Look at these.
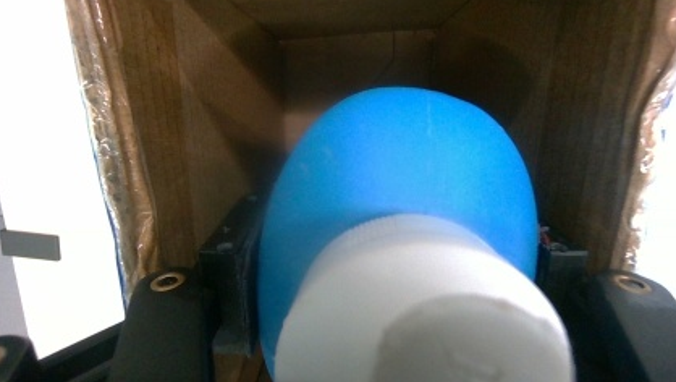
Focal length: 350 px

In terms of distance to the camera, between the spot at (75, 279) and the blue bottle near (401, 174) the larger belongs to the spot at (75, 279).
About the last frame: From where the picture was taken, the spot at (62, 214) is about 265 millimeters away.
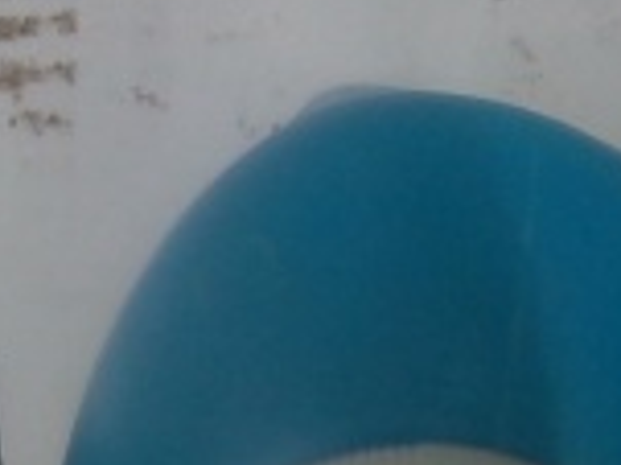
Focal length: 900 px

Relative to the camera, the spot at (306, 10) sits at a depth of 232 millimeters.
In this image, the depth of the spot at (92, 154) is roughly 229 millimeters.
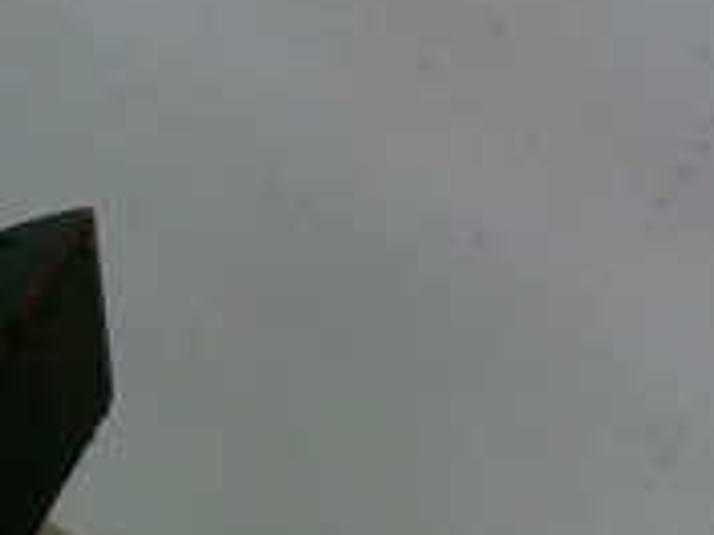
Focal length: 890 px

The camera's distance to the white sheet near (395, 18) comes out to 281 millimeters.
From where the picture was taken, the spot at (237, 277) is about 306 millimeters away.
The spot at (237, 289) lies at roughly 307 millimeters from the camera.
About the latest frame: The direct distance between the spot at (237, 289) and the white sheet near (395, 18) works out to 106 millimeters.
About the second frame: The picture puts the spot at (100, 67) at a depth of 228 millimeters.
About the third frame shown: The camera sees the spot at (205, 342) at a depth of 313 millimeters.
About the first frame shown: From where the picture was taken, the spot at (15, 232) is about 271 millimeters away.
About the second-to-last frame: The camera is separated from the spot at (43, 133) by 227 millimeters.
